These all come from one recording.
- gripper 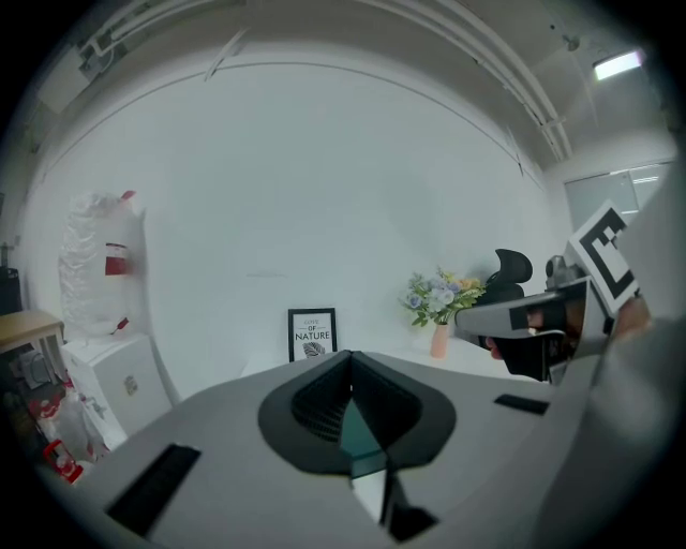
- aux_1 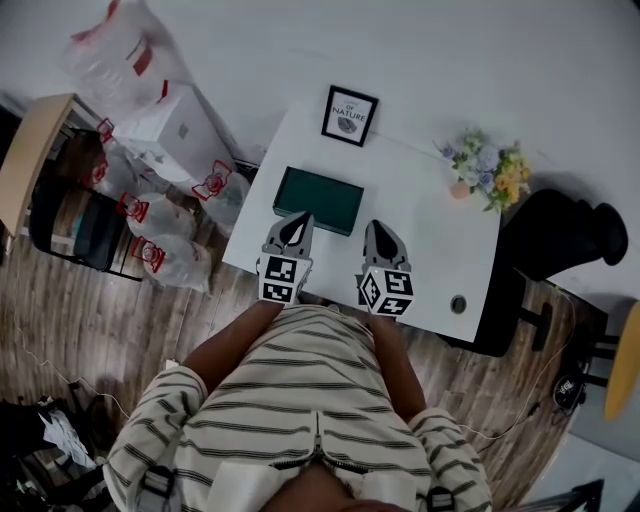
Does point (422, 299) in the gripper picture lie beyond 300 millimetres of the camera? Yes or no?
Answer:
yes
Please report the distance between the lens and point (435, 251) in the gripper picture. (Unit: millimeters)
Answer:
approx. 627 millimetres
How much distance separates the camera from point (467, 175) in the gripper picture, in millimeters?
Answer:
approx. 687 millimetres
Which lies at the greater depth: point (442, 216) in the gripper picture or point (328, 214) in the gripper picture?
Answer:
point (442, 216) in the gripper picture
